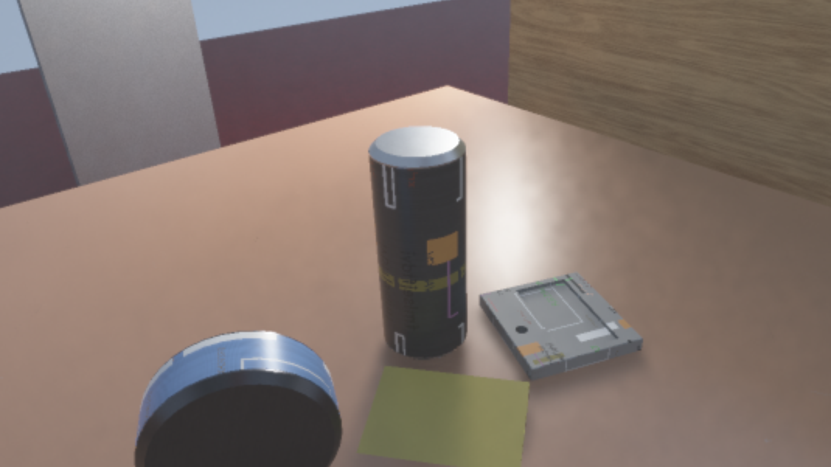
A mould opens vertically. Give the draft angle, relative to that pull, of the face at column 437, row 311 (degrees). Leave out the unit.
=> 0
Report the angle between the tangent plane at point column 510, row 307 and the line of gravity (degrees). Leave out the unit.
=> 90
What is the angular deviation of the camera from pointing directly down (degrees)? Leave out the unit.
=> 60
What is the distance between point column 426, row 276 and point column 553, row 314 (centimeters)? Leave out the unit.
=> 11
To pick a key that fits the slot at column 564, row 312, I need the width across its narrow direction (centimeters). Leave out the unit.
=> 4
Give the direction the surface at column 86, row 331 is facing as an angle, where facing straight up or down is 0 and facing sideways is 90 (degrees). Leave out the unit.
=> 0
